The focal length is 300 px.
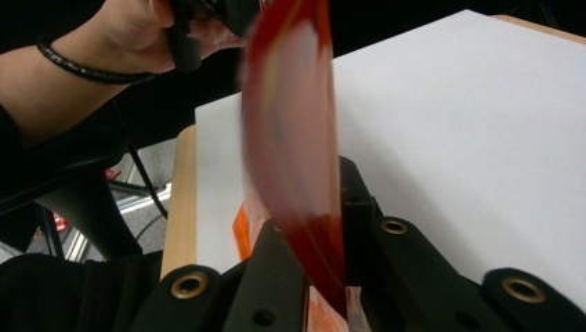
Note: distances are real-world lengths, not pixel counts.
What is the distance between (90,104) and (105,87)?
4.2 centimetres

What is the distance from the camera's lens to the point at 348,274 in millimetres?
82

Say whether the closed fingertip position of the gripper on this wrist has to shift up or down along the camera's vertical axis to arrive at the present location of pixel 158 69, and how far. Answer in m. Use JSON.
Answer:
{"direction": "up", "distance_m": 0.097}

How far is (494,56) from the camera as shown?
1.284 feet

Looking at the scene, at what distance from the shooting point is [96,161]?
388 millimetres

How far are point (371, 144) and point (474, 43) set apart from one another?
9.84 inches

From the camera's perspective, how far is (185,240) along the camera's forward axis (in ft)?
1.08

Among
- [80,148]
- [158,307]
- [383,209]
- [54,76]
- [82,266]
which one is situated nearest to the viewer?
[158,307]

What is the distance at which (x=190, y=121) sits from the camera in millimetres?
1346

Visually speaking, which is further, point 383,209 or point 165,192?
point 165,192

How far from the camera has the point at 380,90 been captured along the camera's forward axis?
40.3 centimetres

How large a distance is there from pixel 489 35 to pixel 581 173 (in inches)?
10.97

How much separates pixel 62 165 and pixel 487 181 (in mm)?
484

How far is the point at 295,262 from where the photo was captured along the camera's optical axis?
0.06m

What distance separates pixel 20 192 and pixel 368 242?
488 mm

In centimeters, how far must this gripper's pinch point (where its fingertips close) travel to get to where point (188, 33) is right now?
17.6

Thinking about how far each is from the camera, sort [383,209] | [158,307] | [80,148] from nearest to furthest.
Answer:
[158,307], [383,209], [80,148]

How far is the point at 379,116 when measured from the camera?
0.36 metres

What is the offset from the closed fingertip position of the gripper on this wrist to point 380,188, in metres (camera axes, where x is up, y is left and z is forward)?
(-0.015, -0.074, 0.171)

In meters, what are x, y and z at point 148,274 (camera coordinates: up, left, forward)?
(-0.125, 0.164, 0.342)

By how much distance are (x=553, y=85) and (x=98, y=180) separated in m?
0.59

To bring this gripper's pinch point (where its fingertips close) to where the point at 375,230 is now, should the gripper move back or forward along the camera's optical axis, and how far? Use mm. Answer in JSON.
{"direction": "back", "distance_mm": 39}

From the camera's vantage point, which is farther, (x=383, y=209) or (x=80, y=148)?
(x=80, y=148)

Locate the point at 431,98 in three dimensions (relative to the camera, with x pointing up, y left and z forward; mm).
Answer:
(80, -168, 361)

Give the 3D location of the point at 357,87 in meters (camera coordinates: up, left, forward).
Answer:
(0.109, -0.091, 0.422)

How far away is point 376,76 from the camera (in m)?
0.43
